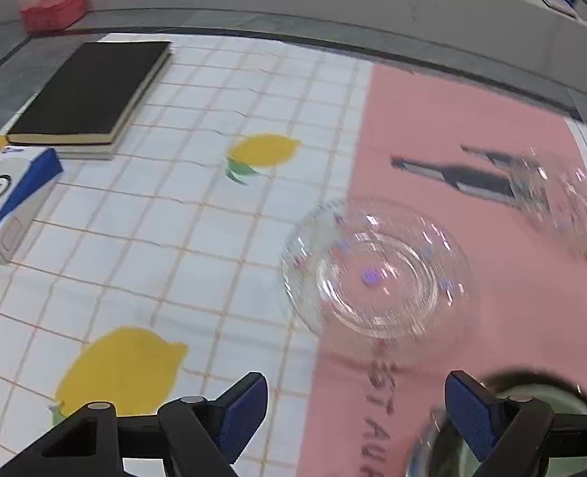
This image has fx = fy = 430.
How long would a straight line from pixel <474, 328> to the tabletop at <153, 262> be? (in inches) About 9.9 in
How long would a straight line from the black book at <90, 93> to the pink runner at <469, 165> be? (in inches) About 16.6 in
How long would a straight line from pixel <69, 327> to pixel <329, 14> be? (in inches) About 61.0 in
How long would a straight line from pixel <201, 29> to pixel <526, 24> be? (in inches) About 47.8 in
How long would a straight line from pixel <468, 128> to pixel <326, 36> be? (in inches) About 45.3 in
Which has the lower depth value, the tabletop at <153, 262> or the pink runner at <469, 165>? The tabletop
